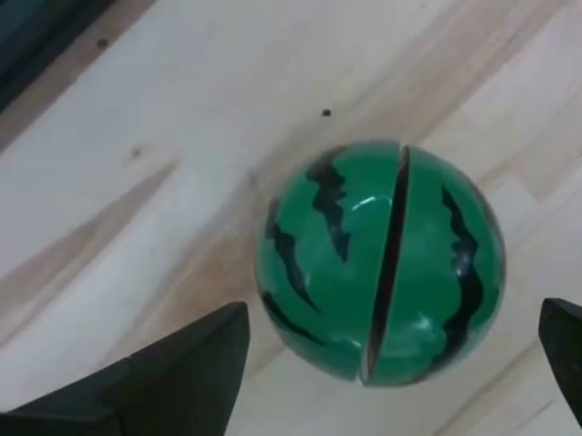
In the robot's wrist image, does the tool tip move up or down to aim at the striped green round toy?
(A) up (B) down
(A) up
Lateral offset, tool tip to the striped green round toy?
0.5 cm to the left.
